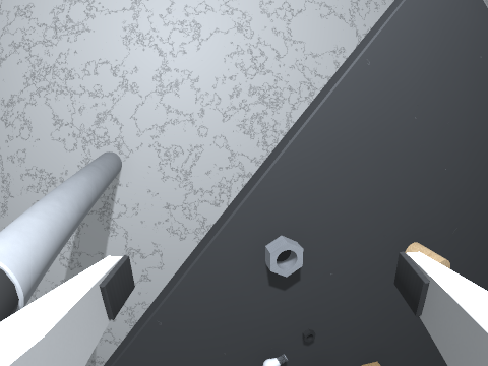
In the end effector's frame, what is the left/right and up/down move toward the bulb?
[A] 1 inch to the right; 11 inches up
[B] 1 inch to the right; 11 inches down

B

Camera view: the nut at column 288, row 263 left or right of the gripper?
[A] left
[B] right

B

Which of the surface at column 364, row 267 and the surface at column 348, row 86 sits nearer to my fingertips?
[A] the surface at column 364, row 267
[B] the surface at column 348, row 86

B

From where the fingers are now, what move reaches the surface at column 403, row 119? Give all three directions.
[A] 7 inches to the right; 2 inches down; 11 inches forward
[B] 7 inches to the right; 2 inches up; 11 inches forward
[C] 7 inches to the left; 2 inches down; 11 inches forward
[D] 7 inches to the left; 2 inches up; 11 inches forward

B

